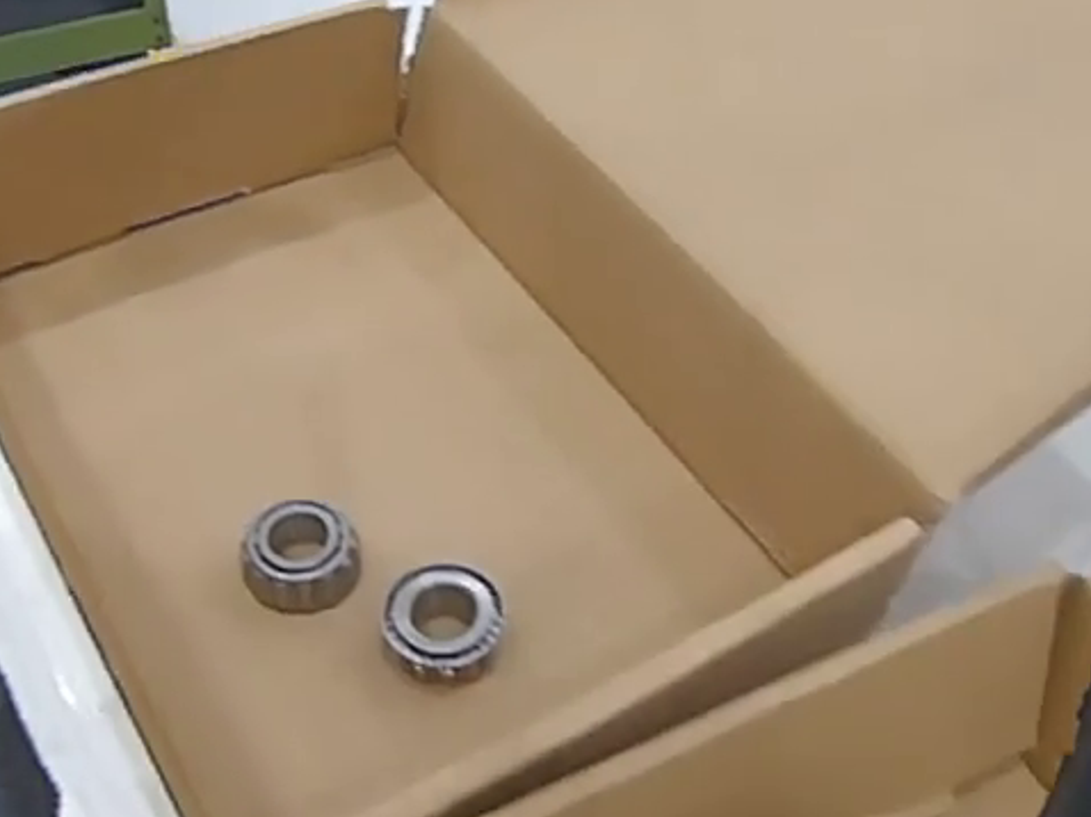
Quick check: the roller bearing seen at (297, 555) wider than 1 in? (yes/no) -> yes
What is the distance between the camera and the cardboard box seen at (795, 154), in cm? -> Approximately 37.3 cm.
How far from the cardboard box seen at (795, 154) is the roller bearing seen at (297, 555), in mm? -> Just about 217 mm.
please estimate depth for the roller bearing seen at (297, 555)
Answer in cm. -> Looks like 35.5 cm.
